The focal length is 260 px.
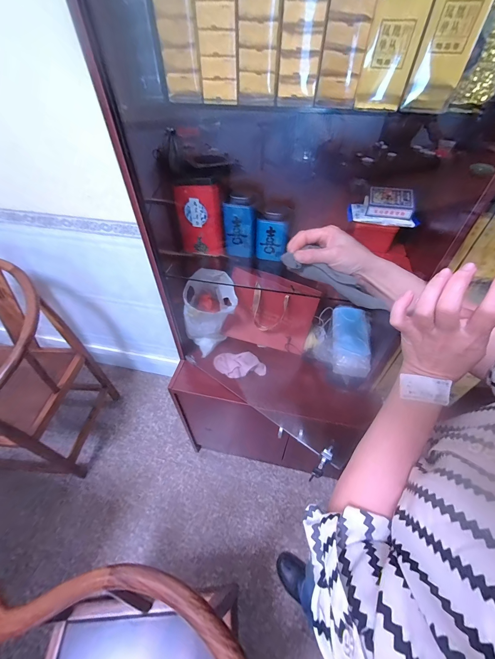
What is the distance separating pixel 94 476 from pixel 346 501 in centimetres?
125.6

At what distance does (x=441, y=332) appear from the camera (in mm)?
261

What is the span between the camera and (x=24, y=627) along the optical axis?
0.425 meters

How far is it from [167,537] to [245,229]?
115.0cm

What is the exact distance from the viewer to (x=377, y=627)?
161 millimetres

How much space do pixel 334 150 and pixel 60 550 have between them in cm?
250.8

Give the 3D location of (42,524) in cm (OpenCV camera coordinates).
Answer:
(-78.9, 75.3, 101.7)

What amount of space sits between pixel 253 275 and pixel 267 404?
0.828m

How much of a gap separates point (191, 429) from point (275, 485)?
46.4cm

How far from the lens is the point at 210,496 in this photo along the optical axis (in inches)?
44.42

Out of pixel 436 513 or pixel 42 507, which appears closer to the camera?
pixel 436 513

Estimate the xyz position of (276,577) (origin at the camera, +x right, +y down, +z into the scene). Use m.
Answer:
(0.104, 0.882, 0.940)

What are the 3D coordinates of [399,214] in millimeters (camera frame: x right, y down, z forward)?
(325, -247, 567)

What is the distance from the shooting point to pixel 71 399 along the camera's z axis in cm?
139.9

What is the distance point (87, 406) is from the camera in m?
1.406

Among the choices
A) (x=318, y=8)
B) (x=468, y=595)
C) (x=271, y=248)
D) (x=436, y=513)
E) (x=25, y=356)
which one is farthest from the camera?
(x=25, y=356)

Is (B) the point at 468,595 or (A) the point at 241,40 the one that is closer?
(B) the point at 468,595

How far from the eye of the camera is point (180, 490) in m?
1.134

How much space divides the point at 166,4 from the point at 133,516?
4.699 feet

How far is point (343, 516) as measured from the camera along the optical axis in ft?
0.813

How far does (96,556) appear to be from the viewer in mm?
968

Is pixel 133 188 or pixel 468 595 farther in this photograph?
pixel 133 188

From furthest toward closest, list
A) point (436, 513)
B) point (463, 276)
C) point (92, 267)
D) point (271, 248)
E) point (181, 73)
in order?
point (92, 267), point (271, 248), point (181, 73), point (463, 276), point (436, 513)
